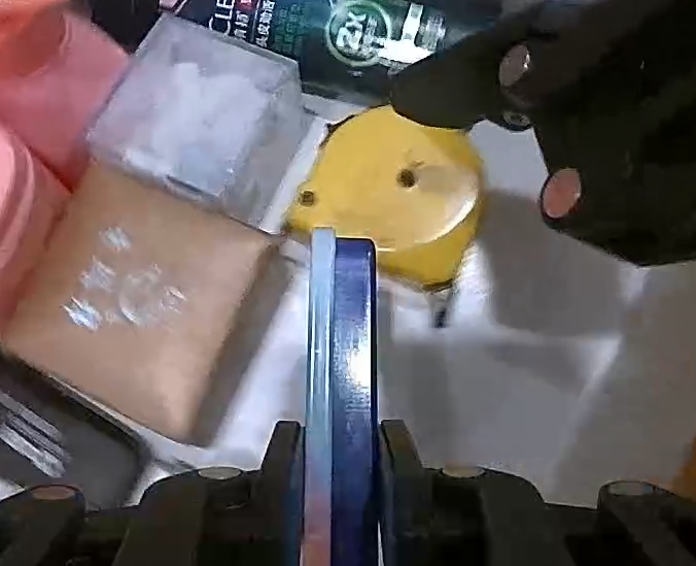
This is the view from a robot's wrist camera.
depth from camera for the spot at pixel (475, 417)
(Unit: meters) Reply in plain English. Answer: From the lens, the spot at pixel (475, 417) is about 0.256m away.
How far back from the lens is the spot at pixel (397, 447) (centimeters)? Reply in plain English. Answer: The spot at pixel (397, 447) lies at roughly 12.6cm from the camera.
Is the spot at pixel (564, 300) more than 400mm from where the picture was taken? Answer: no
